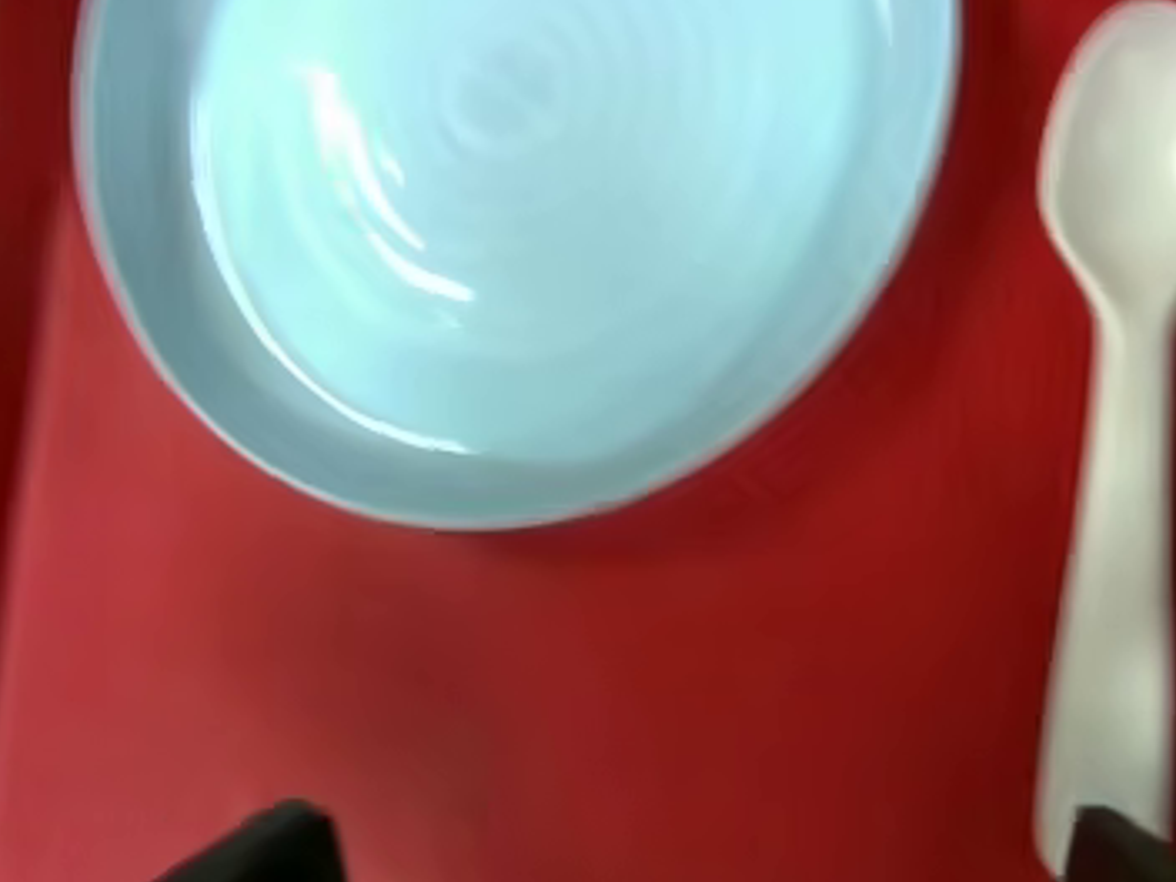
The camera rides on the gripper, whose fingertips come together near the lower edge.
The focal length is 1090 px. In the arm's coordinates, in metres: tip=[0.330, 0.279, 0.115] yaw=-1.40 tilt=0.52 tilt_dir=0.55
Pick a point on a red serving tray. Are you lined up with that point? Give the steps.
Red serving tray: at (653, 726)
Spot straight below the gripper: (822, 663)
Error right in the picture ≈ -0.035 m
Error up in the picture ≈ -0.014 m
Picture right, in the arm's axes = (cos(yaw), sin(yaw)) = (cos(-1.40), sin(-1.40)) = (0.170, -0.985)
Picture up, in the arm's axes = (-sin(yaw), cos(yaw)) = (0.985, 0.170)
Move = error right × picture right + error up × picture up = -0.035 × (0.170, -0.985) + (-0.014) × (0.985, 0.170) = (-0.020, 0.032) m
Target = tip + move = (0.330, 0.279) + (-0.020, 0.032) = (0.310, 0.311) m
Distance to move = √((-0.020)² + 0.032²) = 0.038 m
Lined up (within 0.02 m)? 0.038 ≥ 0.02, so no
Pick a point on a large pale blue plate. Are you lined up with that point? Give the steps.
Large pale blue plate: at (512, 105)
Spot straight below the gripper: (822, 663)
Error right in the picture ≈ -0.068 m
Error up in the picture ≈ 0.118 m
Picture right, in the arm's axes = (cos(yaw), sin(yaw)) = (cos(-1.40), sin(-1.40)) = (0.170, -0.985)
Picture up, in the arm's axes = (-sin(yaw), cos(yaw)) = (0.985, 0.170)
Move = error right × picture right + error up × picture up = -0.068 × (0.170, -0.985) + 0.118 × (0.985, 0.170) = (0.105, 0.087) m
Target = tip + move = (0.330, 0.279) + (0.105, 0.087) = (0.435, 0.366) m
Distance to move = √(0.105² + 0.087²) = 0.136 m
Lined up (within 0.02 m)? 0.136 ≥ 0.02, so no
